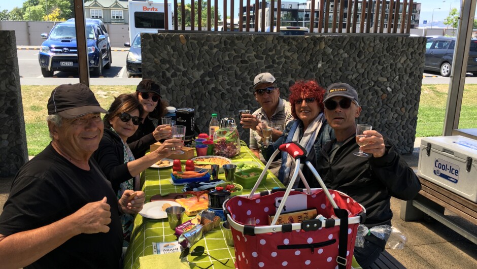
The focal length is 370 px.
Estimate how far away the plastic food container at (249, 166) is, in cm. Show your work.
Edges: (236, 168), (261, 165)
Physical size ~ 23.7 cm
Size in pixels = sqrt((261 - 236)**2 + (168 - 165)**2) = 25 px
Depth = focal length * physical size / size in pixels = 370 * 23.7 / 25 = 350.8 cm
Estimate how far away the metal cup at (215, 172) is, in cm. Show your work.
Edges: (215, 164), (215, 179)
Physical size ~ 12.8 cm
Size in pixels = 179 - 164 = 15 px
Depth = focal length * physical size / size in pixels = 370 * 12.8 / 15 = 315.7 cm
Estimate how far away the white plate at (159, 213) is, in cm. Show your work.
Edges: (143, 206), (180, 206)
Physical size ~ 24.9 cm
Size in pixels = 180 - 143 = 37 px
Depth = focal length * physical size / size in pixels = 370 * 24.9 / 37 = 249.0 cm
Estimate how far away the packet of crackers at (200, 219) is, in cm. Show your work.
Edges: (177, 237), (215, 213)
Physical size ~ 27.1 cm
Size in pixels = sqrt((215 - 177)**2 + (237 - 213)**2) = 45 px
Depth = focal length * physical size / size in pixels = 370 * 27.1 / 45 = 222.8 cm
